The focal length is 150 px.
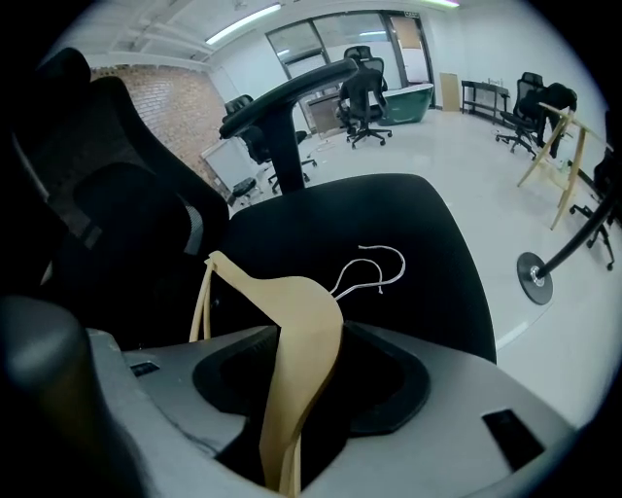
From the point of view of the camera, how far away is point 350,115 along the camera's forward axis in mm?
2042

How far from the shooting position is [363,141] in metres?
2.687

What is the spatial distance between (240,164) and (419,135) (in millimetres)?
3730

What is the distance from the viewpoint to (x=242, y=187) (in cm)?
217.6

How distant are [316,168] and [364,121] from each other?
3.952 ft

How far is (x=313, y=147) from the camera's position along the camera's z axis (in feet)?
11.208

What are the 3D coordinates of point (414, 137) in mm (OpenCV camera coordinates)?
(2234, -2262, 2227)

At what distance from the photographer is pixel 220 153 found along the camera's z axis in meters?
2.214

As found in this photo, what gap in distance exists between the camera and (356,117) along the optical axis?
1.950 m

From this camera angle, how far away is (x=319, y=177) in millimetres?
2276

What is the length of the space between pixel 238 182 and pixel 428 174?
3.272 meters

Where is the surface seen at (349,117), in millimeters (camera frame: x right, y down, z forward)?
(782, -2344, 2106)

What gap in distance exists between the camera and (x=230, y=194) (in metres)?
2.863

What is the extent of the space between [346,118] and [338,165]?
104.5 centimetres

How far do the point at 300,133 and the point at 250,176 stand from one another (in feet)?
4.480

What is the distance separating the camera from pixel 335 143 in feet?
10.062

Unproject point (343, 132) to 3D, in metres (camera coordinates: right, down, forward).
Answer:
(1.049, -3.198, 3.471)
